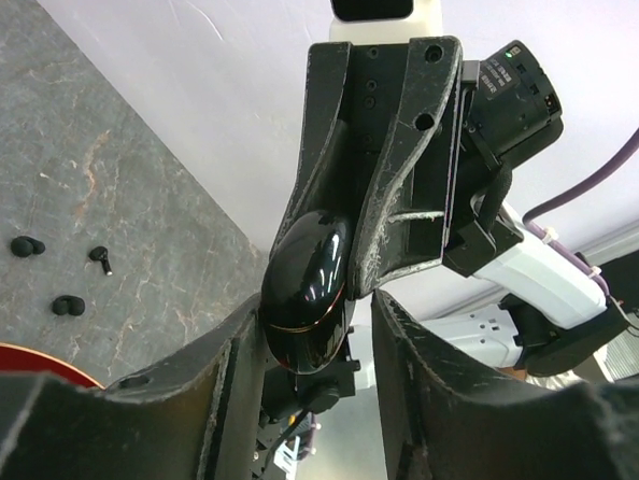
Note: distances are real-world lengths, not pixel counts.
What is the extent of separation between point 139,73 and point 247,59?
0.565ft

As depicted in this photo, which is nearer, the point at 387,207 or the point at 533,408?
the point at 533,408

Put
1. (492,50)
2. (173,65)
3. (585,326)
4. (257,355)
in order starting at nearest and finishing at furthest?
(257,355) < (585,326) < (492,50) < (173,65)

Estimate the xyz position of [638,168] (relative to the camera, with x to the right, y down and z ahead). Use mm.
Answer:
(504, -113, 655)

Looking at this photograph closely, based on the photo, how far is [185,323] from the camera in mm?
512

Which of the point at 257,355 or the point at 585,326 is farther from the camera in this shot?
the point at 585,326

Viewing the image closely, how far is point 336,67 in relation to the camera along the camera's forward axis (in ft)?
0.640

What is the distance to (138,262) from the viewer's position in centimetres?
49.8

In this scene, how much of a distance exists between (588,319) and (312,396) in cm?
30.5

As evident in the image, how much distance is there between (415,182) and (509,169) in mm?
121

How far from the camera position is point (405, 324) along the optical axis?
108mm

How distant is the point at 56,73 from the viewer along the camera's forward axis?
0.543 m

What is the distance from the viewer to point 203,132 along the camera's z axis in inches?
27.18

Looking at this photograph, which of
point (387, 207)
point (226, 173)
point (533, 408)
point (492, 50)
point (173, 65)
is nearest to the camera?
point (533, 408)

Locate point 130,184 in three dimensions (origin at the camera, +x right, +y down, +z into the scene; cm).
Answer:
(-24.8, -7.2, 55.4)

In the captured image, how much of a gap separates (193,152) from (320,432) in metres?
0.490

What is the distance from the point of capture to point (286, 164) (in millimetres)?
708

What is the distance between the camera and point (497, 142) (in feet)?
0.857

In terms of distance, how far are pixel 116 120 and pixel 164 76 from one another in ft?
0.355

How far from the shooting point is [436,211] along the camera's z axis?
7.47 inches

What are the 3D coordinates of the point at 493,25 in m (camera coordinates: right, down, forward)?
(0.238, -0.294, 0.573)

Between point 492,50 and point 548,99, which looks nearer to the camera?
point 548,99

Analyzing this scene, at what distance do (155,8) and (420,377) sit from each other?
689 millimetres
